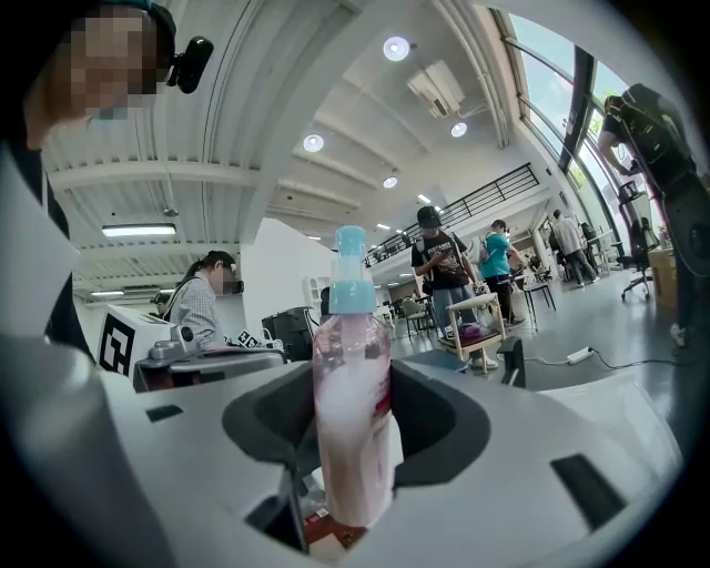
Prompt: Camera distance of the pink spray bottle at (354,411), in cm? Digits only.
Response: 7.4

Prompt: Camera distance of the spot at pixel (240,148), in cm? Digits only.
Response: 123.6

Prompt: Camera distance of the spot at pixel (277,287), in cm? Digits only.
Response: 319.5

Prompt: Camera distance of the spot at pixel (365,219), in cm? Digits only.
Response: 787.7

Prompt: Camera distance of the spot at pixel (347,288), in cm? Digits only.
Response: 9.0

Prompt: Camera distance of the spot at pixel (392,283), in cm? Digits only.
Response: 807.2

